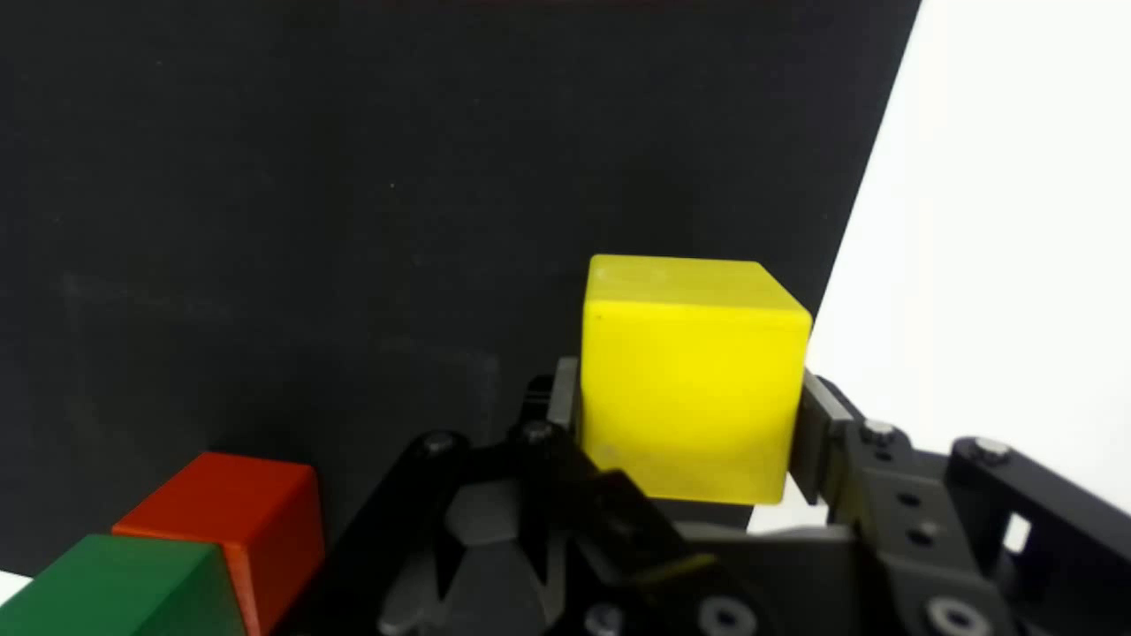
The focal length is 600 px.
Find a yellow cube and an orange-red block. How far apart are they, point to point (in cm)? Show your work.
Yellow cube: pixel (696, 325), depth ~ 13.9 cm
Orange-red block: pixel (237, 502), depth ~ 22.4 cm
Difference across the image ~ 16.5 cm
Depth difference = 22.4 - 13.9 = 8.5 cm
Total distance = sqrt(difference across the image**2 + depth difference**2) = sqrt(16.5**2 + 8.5**2) = 18.6 cm
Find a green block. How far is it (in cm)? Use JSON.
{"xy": [127, 586], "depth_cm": 18.4}
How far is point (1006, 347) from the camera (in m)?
0.199
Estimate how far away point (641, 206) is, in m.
0.198
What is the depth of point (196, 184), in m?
0.214
